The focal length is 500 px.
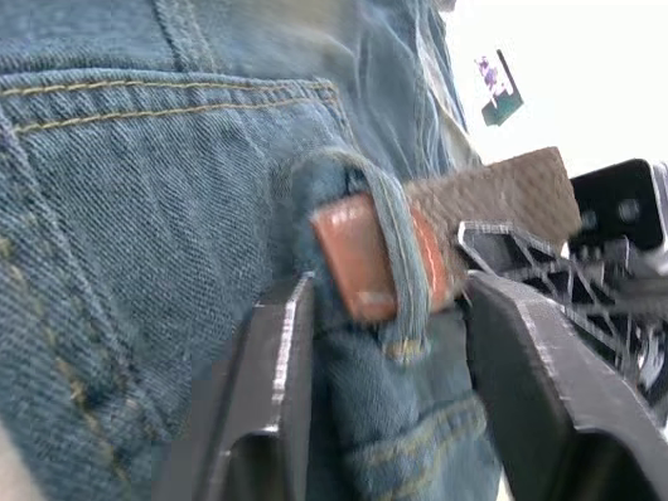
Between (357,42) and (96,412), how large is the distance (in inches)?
7.20

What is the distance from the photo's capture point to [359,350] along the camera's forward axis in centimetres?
9.8

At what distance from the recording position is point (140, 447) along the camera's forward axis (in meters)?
0.075

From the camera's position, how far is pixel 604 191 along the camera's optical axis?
0.199 metres

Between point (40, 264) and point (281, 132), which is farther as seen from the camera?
point (281, 132)

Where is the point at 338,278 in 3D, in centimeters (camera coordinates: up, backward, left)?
(-0.5, -9.8, -0.1)

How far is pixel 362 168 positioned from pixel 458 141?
11.28 inches

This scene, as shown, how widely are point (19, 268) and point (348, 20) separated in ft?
0.566

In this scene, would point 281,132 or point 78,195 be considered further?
point 281,132

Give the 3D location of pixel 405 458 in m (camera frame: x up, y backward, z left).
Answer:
(-0.041, -0.096, -0.014)

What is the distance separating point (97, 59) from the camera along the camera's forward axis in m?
0.091

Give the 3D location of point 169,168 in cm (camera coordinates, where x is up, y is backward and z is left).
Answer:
(1.6, -9.9, 3.2)

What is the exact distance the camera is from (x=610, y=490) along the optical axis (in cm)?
5.9

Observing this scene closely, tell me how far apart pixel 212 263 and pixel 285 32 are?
0.092m

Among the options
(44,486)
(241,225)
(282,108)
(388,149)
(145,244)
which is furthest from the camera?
(388,149)

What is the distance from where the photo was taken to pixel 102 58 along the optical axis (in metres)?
0.092

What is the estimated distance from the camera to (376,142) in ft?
0.705

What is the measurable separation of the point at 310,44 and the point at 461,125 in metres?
0.303

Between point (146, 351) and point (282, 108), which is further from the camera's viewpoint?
point (282, 108)

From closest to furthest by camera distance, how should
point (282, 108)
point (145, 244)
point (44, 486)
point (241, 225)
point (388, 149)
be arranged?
point (44, 486) → point (145, 244) → point (241, 225) → point (282, 108) → point (388, 149)

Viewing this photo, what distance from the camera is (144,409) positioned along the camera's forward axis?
0.254ft

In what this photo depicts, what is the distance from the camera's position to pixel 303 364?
7.5cm

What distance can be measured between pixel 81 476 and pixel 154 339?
2.3 centimetres
